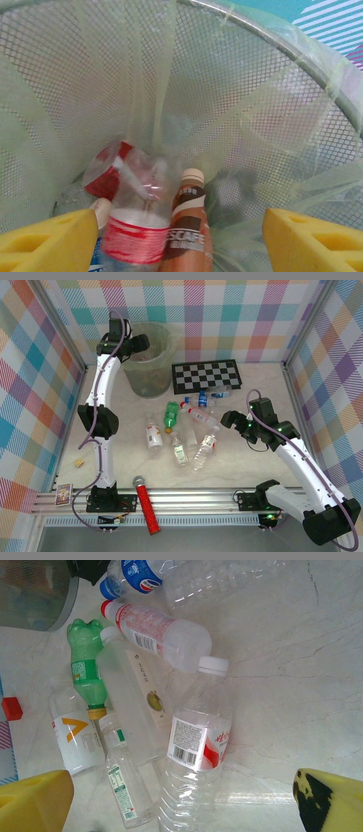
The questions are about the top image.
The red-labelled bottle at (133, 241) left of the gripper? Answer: Yes.
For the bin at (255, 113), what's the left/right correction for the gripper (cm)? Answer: 6.9 cm to the right.
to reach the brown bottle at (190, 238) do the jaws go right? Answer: Yes.
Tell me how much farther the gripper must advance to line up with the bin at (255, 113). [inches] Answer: Roughly 4.8 in.
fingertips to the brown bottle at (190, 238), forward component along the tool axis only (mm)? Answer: Roughly 94 mm.
